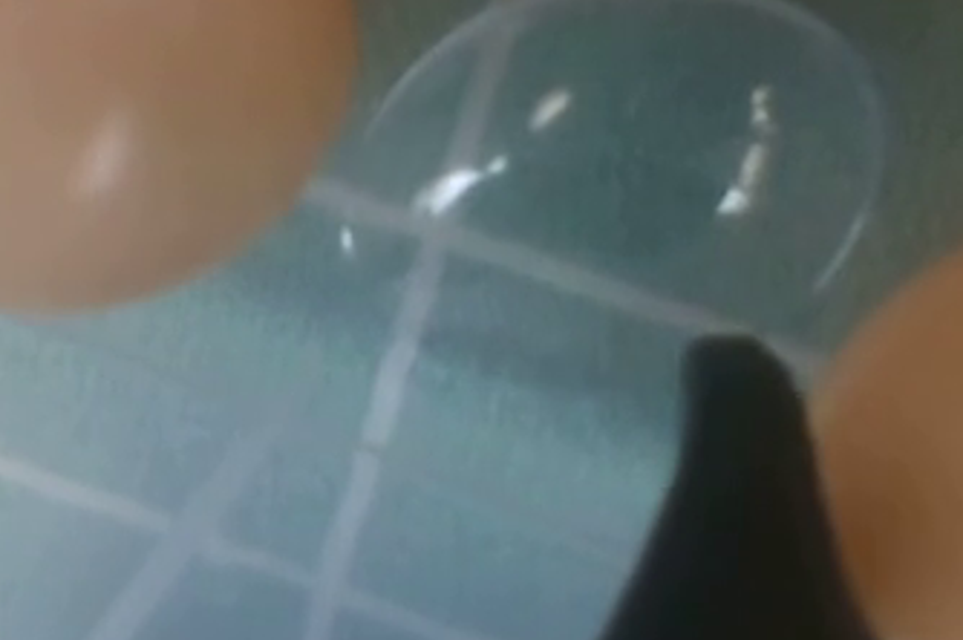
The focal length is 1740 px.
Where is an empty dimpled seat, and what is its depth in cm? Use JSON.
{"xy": [618, 134], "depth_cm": 15.4}
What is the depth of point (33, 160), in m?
0.124
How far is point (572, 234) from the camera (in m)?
0.158
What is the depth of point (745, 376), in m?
0.110
